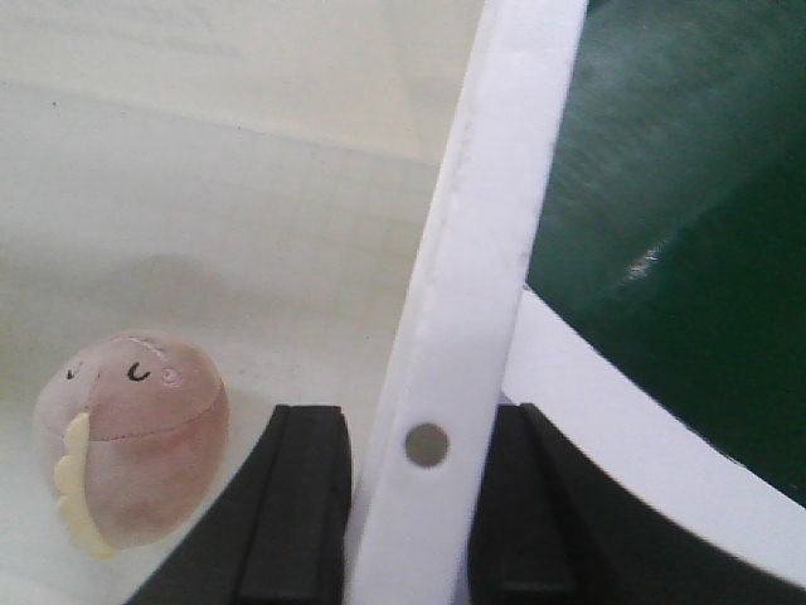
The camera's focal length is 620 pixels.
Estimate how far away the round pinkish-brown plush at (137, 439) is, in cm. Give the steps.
True size ≈ 8.4 cm
Opposite edges: (97, 343), (174, 525)
Size in pixels = √((174 - 97)² + (525 - 343)²) = 198 px
Distance from the camera = focal length × true size / size in pixels = 620 × 8.4 / 198 = 26.3 cm
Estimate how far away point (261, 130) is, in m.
0.355
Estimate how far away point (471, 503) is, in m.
0.079
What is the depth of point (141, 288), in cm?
35.4
